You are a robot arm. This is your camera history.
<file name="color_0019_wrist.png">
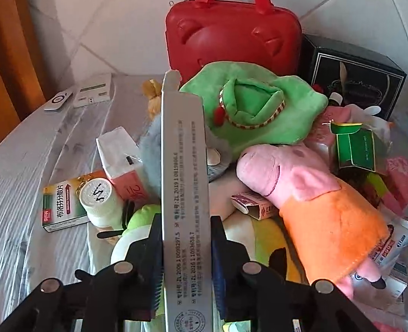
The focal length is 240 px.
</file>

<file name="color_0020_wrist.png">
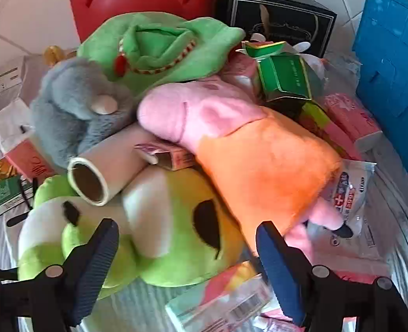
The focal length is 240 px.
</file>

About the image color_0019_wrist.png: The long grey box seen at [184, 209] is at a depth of 10.6 cm.
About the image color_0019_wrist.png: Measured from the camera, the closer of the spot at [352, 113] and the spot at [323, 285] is the spot at [323, 285].
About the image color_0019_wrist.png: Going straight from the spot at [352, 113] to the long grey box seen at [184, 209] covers 43.0 cm.
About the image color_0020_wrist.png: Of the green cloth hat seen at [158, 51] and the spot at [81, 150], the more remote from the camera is the green cloth hat seen at [158, 51].
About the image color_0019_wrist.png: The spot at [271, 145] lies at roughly 26.8 cm from the camera.
